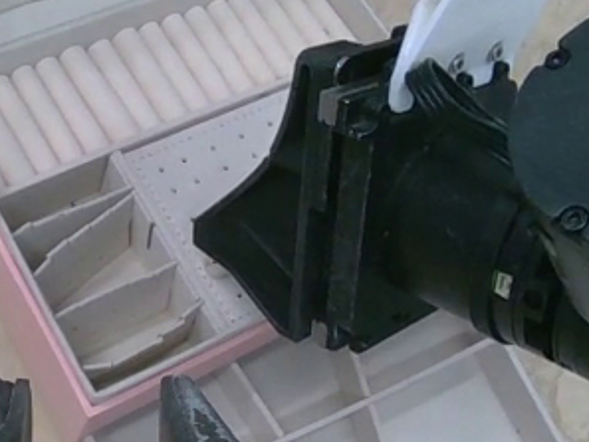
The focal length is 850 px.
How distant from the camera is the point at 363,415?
0.42 m

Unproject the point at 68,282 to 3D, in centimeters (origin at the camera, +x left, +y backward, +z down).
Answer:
(10.1, -36.9, 2.7)

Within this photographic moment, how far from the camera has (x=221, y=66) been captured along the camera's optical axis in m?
0.43

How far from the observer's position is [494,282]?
243 mm

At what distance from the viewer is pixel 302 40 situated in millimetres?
453

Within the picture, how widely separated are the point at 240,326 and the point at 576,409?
0.741 feet

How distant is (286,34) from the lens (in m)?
0.45

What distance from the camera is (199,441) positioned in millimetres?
107

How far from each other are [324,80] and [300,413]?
217mm

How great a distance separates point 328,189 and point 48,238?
150mm

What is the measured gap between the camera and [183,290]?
1.201 feet

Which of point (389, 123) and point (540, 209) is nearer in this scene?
point (540, 209)

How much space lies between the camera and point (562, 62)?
179 mm

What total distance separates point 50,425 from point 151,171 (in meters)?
0.13

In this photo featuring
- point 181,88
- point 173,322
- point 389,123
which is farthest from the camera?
point 181,88

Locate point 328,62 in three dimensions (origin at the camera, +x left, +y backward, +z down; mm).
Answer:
(-9, -255, -46)

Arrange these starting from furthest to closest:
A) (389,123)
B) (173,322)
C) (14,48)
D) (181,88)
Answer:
(181,88) → (14,48) → (173,322) → (389,123)

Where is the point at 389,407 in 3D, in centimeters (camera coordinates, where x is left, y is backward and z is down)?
(-4.6, -44.5, 9.5)

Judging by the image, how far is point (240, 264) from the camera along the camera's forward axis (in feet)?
1.07

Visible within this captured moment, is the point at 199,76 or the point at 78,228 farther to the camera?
the point at 199,76

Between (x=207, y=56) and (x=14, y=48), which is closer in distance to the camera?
(x=14, y=48)

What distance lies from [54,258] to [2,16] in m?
0.12

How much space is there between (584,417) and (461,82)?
0.30 metres
